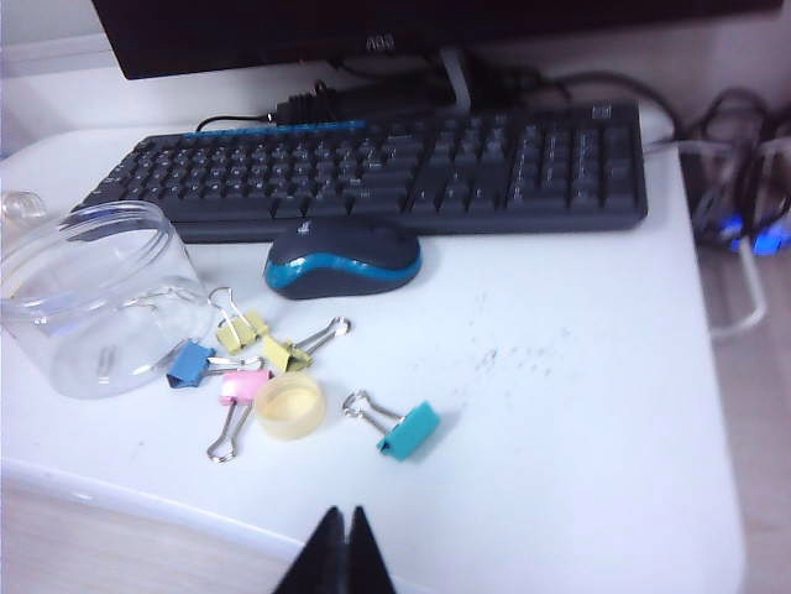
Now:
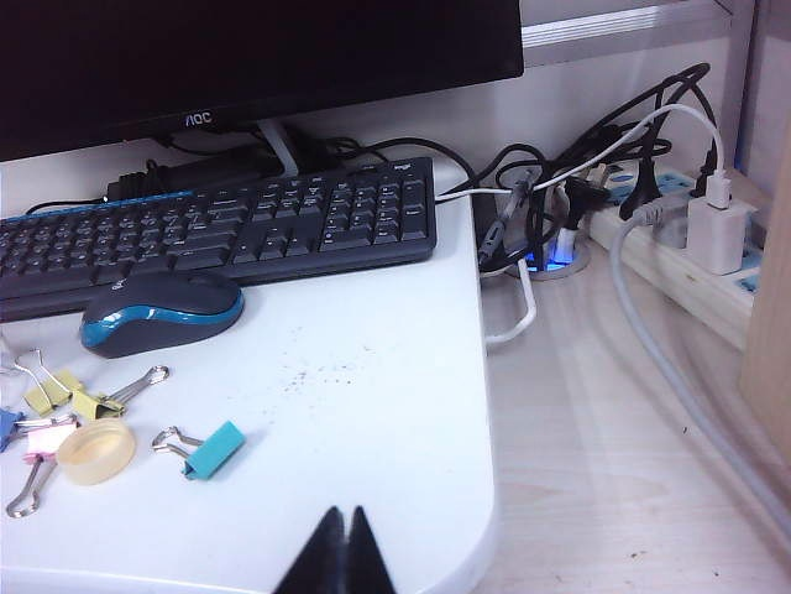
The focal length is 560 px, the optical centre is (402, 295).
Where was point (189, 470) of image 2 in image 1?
[385, 446]
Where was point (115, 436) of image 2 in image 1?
[306, 391]
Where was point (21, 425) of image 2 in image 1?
[212, 361]
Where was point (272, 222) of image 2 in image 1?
[452, 166]
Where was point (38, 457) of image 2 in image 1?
[233, 400]
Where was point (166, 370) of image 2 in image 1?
[348, 323]
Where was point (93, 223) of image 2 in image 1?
[267, 148]
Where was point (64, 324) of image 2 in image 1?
[243, 254]
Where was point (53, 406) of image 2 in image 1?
[242, 345]
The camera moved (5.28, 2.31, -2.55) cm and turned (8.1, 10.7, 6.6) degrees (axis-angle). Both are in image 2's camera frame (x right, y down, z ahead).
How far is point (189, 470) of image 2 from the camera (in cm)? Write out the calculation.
Match in image 1: (385, 446)
Lens distortion: small
Corrected for the turn = (385, 446) rotated by (-8.1, -10.7, -6.6) degrees = (299, 547)
Shift in x = 299 - 189 = 110 px
Pixels from centre = 299 - 402 = -103 px
Depth = (focal length · move right - pixels from centre · move ahead) / shift = (560 · 5.28 - (-103) · (-2.55)) / 110 = (2956.8 - 262.65) / 110 = 2694.15 / 110 = 24.5 cm
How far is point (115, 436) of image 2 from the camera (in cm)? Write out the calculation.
Match in image 1: (306, 391)
Lens distortion: small
Corrected for the turn = (306, 391) rotated by (-8.1, -10.7, -6.6) degrees = (205, 500)
Shift in x = 205 - 115 = 90 px
Pixels from centre = 205 - 402 = -197 px
Depth = (focal length · move right - pixels from centre · move ahead) / shift = (560 · 5.28 - (-197) · (-2.55)) / 90 = (2956.8 - 502.35) / 90 = 2454.45 / 90 = 27.3 cm
